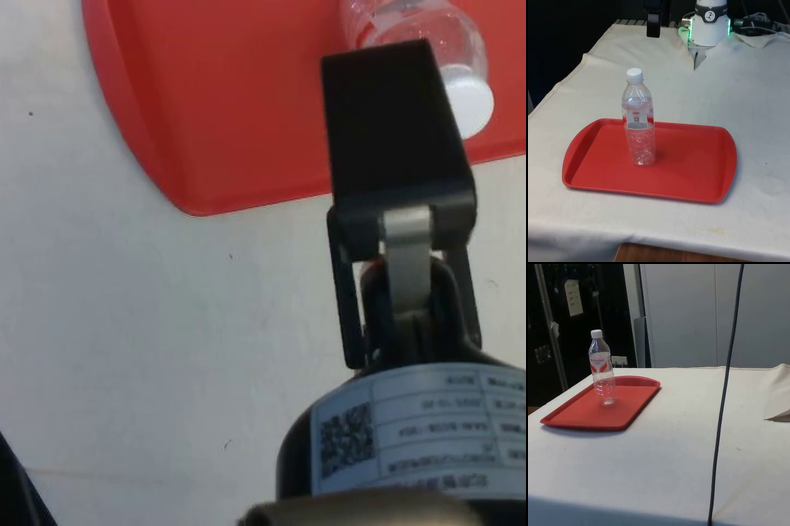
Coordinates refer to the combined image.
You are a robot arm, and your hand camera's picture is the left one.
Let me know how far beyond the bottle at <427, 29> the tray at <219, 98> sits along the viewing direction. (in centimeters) 17.2
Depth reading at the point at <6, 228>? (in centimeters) 60.4
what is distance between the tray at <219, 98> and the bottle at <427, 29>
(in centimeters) 21.3
